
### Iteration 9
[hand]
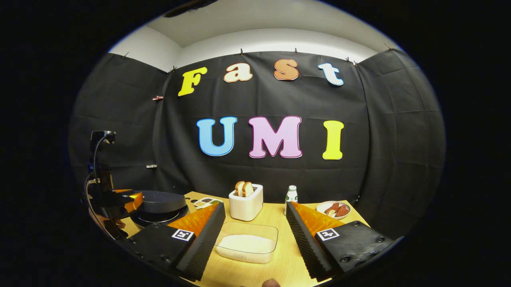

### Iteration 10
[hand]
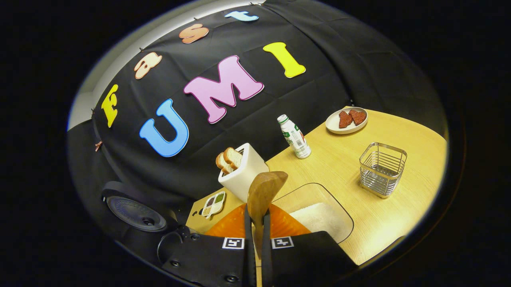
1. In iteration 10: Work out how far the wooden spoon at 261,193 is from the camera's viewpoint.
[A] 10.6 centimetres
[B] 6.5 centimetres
A
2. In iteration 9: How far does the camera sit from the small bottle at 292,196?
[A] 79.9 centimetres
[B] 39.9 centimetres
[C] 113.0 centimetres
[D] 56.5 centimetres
D

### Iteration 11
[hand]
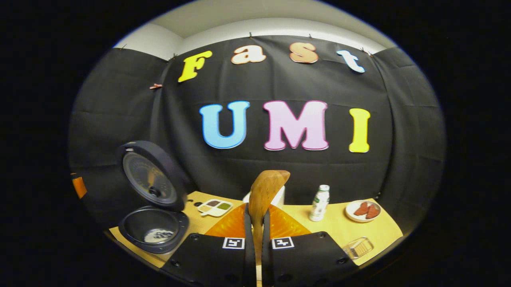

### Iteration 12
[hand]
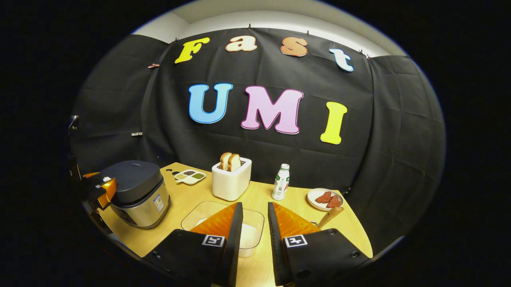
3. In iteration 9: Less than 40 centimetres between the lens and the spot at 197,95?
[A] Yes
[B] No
B
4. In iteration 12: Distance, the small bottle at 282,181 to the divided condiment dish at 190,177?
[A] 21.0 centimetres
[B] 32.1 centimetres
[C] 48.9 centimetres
C
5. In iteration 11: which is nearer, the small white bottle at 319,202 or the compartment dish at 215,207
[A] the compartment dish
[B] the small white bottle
B
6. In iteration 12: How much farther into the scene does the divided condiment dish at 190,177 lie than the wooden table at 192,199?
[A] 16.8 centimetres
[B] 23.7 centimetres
A
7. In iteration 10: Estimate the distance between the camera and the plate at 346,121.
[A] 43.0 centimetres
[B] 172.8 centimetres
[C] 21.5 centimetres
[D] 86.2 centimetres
A
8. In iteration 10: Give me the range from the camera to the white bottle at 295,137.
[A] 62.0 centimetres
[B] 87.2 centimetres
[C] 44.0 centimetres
C
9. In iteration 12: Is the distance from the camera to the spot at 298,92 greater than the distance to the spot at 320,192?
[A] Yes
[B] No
A
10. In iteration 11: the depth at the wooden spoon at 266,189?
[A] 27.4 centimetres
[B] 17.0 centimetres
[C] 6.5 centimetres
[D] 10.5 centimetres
D
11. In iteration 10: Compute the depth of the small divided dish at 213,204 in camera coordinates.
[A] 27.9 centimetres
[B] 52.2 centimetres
B
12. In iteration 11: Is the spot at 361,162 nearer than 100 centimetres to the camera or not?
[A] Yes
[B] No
A
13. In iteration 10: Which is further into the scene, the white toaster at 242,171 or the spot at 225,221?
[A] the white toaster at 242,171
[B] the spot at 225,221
A
